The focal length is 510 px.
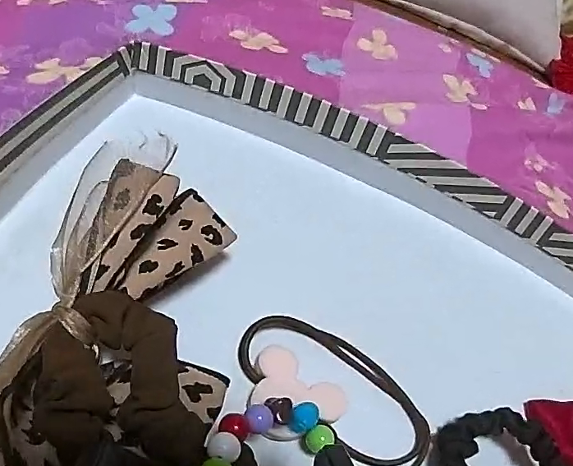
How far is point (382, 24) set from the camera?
50.5 centimetres

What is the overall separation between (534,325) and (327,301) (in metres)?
0.121

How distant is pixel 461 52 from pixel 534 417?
42.3 cm

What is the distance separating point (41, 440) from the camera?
0.380 ft

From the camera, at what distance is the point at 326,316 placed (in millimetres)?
207

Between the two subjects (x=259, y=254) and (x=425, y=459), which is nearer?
(x=425, y=459)

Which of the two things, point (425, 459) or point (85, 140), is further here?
point (85, 140)

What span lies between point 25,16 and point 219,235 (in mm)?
306

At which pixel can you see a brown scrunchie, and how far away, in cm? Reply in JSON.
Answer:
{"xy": [103, 366], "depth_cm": 13.7}

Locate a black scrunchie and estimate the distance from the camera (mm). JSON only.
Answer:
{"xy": [457, 465], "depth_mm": 162}

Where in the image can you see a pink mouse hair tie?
[291, 382]

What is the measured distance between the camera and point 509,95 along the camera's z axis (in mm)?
462

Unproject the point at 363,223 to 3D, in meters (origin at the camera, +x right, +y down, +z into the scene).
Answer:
(0.038, -0.006, 0.253)

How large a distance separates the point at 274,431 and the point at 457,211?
16.6cm

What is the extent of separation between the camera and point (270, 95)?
0.264 meters

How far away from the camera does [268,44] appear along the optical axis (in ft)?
1.286

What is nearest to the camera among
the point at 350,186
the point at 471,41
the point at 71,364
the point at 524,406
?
the point at 71,364

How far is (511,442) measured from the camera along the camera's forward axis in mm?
190

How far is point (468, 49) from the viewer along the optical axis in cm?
53.1

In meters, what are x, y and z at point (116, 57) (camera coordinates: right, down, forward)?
(-0.086, -0.096, 0.248)
